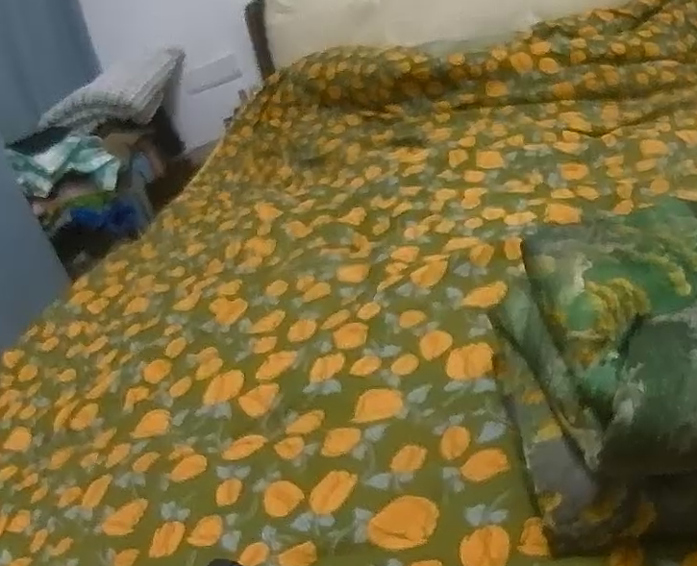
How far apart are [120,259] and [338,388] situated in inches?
32.18

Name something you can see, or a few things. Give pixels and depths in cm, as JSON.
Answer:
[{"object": "cluttered nightstand", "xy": [102, 166], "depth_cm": 189.1}, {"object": "olive quilt", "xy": [276, 377], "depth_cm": 62.4}]

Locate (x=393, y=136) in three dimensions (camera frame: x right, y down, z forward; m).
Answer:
(0.092, -0.340, 1.355)

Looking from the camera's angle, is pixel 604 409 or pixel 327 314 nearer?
pixel 604 409

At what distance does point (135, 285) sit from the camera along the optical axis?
1067mm

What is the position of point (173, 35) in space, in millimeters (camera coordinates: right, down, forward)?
(-713, -961, 2089)

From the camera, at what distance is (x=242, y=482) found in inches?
19.67

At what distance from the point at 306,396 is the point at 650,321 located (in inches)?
14.02

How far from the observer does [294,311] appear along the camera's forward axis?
737mm

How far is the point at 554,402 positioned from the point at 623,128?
0.846 metres

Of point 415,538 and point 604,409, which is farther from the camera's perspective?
point 415,538

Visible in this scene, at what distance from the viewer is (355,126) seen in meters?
1.511

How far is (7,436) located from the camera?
753 mm

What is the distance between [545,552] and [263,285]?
0.581 metres

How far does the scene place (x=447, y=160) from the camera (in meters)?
1.063

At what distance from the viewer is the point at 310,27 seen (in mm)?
1789

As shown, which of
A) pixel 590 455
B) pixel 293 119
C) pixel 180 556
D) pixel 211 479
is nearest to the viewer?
pixel 590 455

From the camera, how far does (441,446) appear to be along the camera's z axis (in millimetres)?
457
